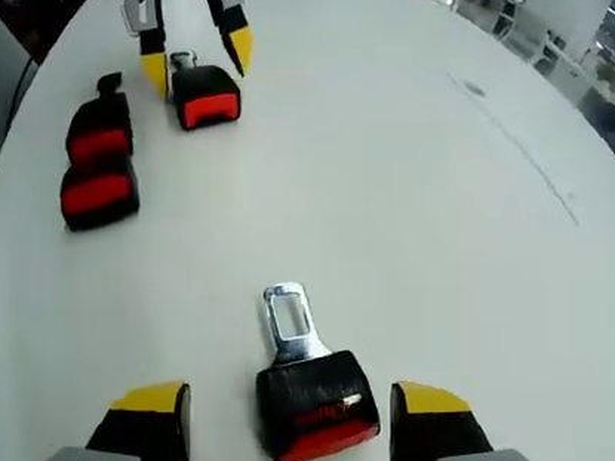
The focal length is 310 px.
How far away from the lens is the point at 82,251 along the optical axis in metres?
0.166

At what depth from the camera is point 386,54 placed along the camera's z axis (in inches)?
17.34

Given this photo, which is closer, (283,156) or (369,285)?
(369,285)

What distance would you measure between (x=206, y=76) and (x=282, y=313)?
0.209 metres

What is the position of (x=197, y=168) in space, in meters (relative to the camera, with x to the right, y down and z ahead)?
(-0.082, -0.048, 0.225)

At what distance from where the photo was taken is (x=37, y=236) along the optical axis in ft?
0.533

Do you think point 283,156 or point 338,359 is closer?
point 338,359

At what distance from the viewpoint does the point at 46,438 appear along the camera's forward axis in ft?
0.312

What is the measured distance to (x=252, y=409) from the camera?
137 millimetres

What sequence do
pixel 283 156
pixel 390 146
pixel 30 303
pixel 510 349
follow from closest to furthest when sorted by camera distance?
pixel 30 303, pixel 510 349, pixel 283 156, pixel 390 146

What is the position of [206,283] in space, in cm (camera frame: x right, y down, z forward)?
(-5.8, 3.0, 17.3)

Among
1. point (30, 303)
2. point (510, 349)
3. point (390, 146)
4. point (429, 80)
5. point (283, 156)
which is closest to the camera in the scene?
point (30, 303)

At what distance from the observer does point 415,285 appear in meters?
0.202

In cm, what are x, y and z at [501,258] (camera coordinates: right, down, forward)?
(17.1, 2.1, 23.7)

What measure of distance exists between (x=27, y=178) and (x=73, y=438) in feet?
0.708

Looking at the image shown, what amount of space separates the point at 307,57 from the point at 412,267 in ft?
1.028

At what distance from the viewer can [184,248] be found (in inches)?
7.22

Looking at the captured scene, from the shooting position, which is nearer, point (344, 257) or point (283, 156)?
point (344, 257)

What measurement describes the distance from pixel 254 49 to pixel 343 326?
362 mm

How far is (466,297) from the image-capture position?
8.07 inches

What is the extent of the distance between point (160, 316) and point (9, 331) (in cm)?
10.9

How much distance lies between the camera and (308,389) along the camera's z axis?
126 mm

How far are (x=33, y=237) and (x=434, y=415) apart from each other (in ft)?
0.834
